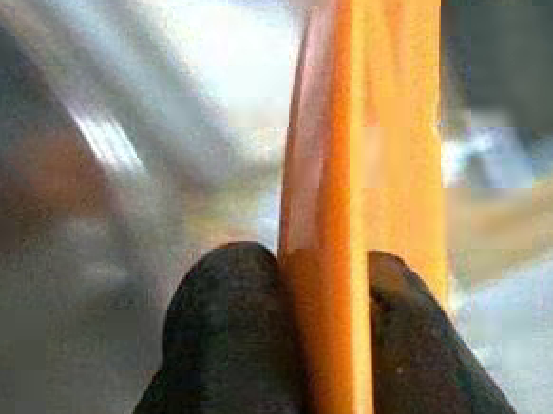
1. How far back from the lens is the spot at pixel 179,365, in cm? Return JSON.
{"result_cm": 6.8}
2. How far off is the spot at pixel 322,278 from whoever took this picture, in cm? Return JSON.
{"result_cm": 7.1}
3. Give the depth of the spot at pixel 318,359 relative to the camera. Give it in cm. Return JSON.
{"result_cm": 6.9}
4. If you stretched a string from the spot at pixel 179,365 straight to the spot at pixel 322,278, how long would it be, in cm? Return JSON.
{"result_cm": 1.5}
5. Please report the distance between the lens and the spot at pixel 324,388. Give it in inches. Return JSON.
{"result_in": 2.6}
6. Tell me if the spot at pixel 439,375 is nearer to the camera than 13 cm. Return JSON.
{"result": true}
